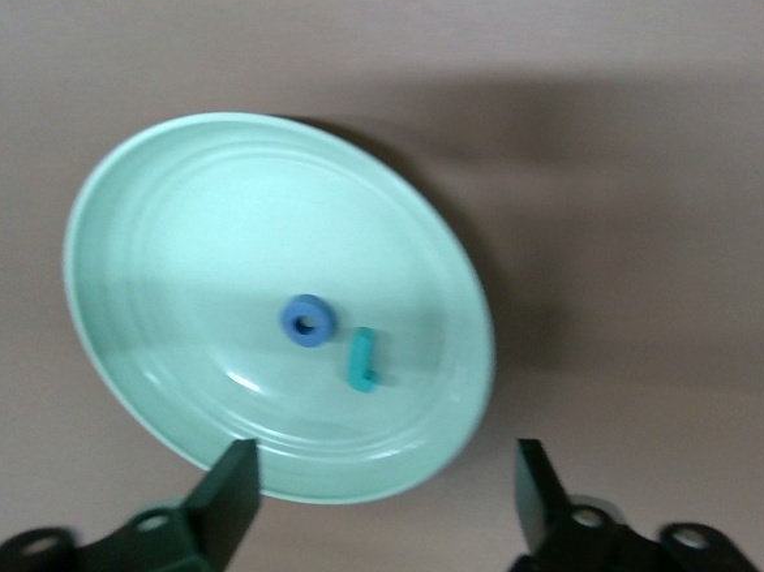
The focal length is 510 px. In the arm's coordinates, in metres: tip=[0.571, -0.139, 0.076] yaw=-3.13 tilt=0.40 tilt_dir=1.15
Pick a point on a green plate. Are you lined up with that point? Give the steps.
Green plate: pixel (217, 216)
Spot straight below the gripper: (424, 334)
Offset right in the picture ~ -0.093 m
Offset up in the picture ~ 0.050 m
Picture right, in the arm's axes = (cos(yaw), sin(yaw)) = (cos(-3.13), sin(-3.13)) = (-1.000, -0.012)
Picture up, in the arm's axes = (-sin(yaw), cos(yaw)) = (0.012, -1.000)
Move = offset right * picture right + offset up * picture up = -0.093 * (-1.000, -0.012) + 0.050 * (0.012, -1.000) = (0.094, -0.049) m
Goal = tip + move = (0.571, -0.139) + (0.094, -0.049) = (0.665, -0.188) m
Length of the move = sqrt(0.094**2 + (-0.049)**2) = 0.106 m
Lined up (within 0.02 m)? 0.106 >= 0.02, so no
